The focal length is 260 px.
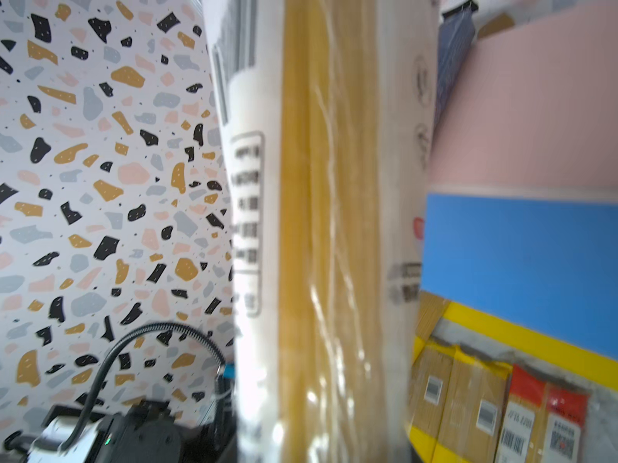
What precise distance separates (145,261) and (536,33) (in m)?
0.820

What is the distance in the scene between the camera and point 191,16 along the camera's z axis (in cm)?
65.9

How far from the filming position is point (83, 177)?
600mm

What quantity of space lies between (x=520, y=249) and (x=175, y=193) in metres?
0.762

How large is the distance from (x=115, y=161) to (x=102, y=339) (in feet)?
1.324

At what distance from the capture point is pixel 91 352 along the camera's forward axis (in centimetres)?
64.6

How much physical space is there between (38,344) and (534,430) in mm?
933

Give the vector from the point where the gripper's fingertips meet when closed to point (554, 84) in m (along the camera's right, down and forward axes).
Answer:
(0.193, -0.159, 0.103)

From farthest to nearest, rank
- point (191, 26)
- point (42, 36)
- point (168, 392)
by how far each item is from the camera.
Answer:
point (168, 392)
point (191, 26)
point (42, 36)

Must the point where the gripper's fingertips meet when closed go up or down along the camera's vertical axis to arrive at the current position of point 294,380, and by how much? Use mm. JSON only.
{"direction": "up", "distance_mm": 20}

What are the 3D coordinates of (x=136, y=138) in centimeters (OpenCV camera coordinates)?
(-41.5, -21.0, 64.4)

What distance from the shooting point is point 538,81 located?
0.209 meters

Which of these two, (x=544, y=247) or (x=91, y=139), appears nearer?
(x=544, y=247)

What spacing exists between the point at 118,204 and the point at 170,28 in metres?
0.419

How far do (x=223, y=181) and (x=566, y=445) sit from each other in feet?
2.768

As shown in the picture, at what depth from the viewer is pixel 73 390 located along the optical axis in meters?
0.634

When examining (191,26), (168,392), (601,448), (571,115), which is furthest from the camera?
(168,392)

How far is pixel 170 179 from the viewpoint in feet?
2.293

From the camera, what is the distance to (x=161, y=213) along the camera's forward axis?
2.289ft

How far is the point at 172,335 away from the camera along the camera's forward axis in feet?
2.451

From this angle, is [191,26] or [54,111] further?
[191,26]

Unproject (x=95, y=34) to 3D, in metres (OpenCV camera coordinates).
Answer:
(-0.456, -0.396, 0.573)

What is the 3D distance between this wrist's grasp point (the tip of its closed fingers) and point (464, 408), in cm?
46.5

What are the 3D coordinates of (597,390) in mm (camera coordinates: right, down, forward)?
(415, 213, 357)

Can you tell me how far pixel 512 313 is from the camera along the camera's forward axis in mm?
350

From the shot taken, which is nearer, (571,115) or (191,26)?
(571,115)

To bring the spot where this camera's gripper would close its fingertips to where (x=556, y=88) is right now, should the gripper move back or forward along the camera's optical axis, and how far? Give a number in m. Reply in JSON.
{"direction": "forward", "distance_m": 0.100}
